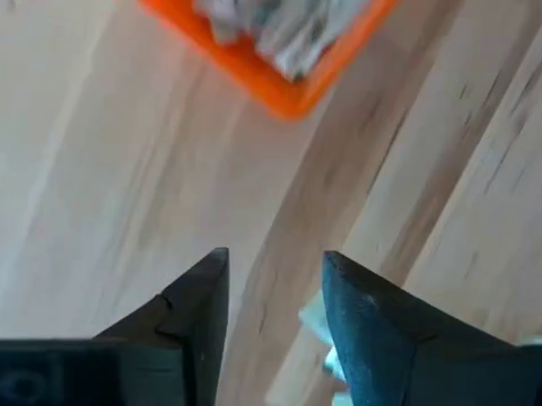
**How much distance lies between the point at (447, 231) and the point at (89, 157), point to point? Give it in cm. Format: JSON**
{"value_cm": 21.7}

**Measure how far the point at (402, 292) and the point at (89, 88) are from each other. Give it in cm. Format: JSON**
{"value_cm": 20.2}

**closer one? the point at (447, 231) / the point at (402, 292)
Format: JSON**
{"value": "point at (402, 292)"}

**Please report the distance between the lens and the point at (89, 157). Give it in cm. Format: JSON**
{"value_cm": 21.0}

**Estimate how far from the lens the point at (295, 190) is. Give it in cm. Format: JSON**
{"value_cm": 21.7}

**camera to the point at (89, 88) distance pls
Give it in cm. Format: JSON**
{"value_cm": 20.5}

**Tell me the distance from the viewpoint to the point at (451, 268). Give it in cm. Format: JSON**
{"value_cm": 22.7}

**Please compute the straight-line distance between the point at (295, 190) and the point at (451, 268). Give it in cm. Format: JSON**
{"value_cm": 10.6}

